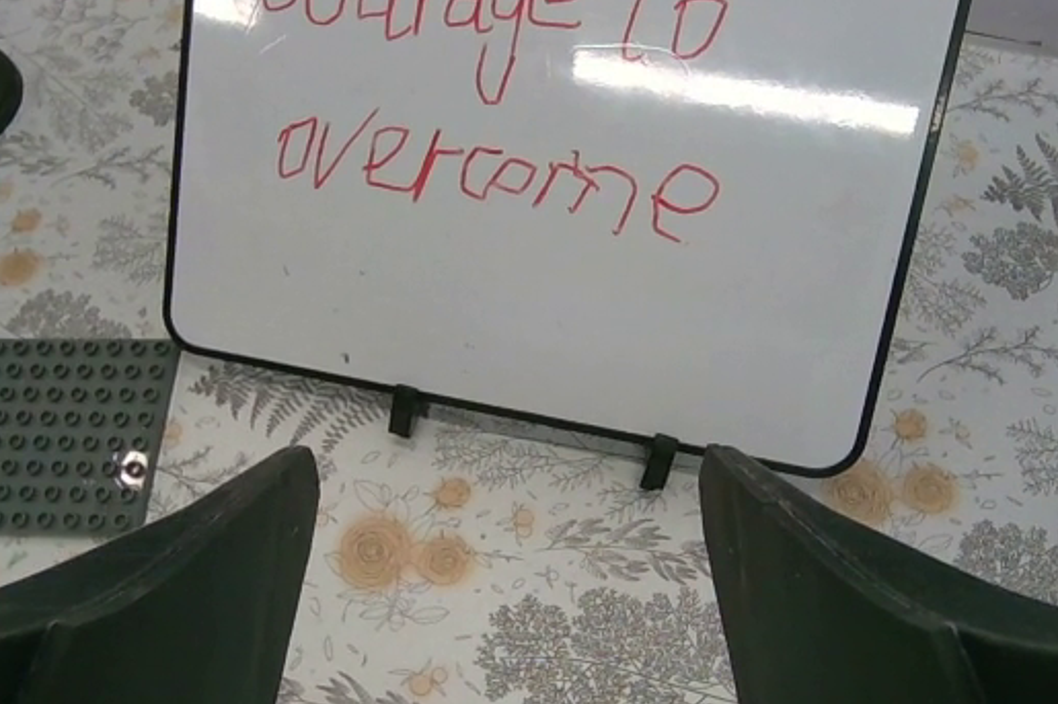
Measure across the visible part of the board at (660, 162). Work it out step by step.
Real size: about 41.5 cm
Edge pixels: (180, 122), (923, 184)
Size in pixels = sqrt((923 - 180)^2 + (184 - 122)^2) = 746 px
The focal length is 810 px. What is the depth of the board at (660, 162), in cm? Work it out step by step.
Distance from the camera = focal length * real size / size in pixels = 810 * 41.5 / 746 = 45.1 cm
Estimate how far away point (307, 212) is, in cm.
47.1
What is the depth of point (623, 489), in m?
0.472
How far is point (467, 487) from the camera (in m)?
0.478
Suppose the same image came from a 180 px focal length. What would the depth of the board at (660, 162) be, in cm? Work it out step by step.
Distance from the camera = focal length * real size / size in pixels = 180 * 41.5 / 746 = 10.0 cm
